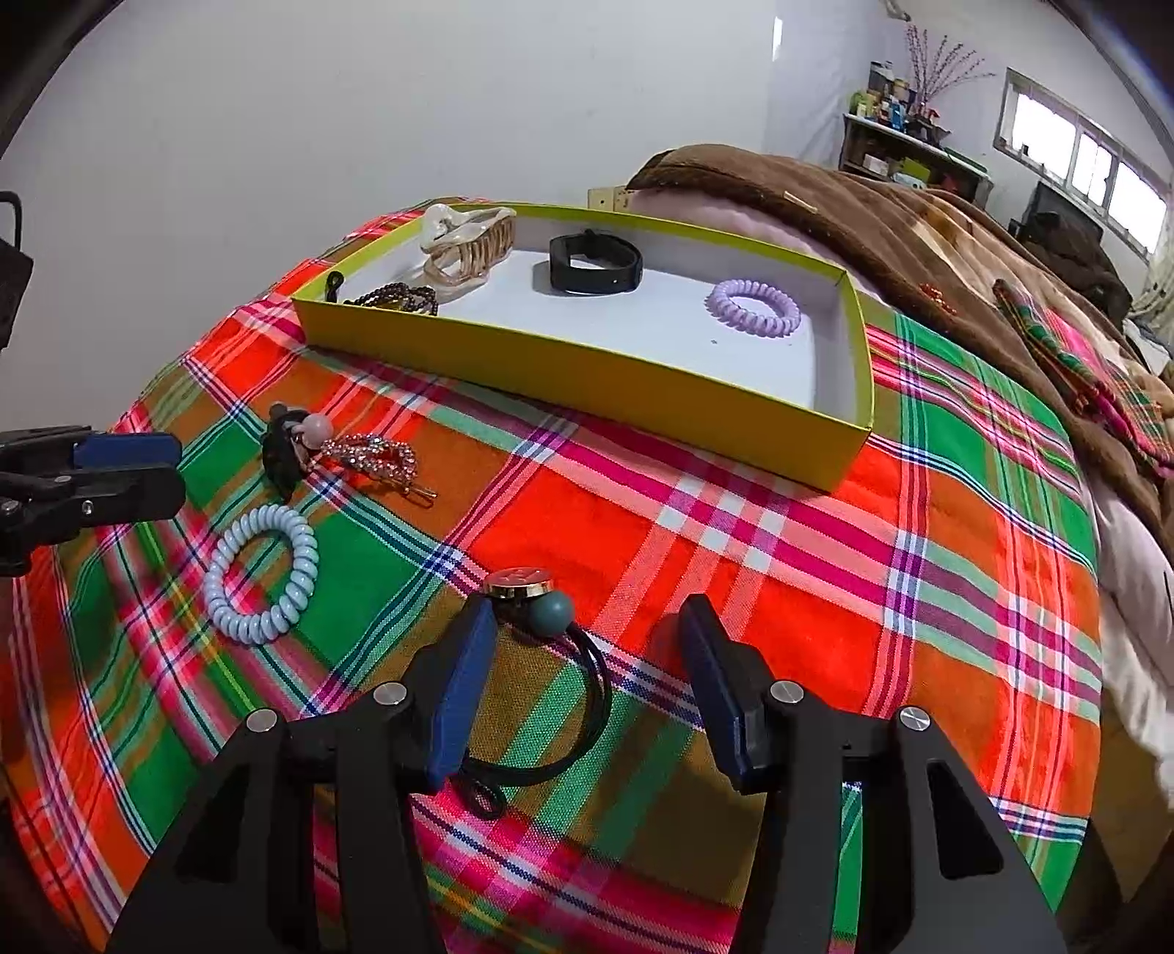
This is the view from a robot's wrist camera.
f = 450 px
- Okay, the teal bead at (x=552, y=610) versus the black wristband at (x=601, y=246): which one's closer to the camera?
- The teal bead
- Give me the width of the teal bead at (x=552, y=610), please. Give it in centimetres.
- Around 1.2 centimeters
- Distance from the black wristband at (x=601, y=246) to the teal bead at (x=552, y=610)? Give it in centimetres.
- Around 23.5 centimeters
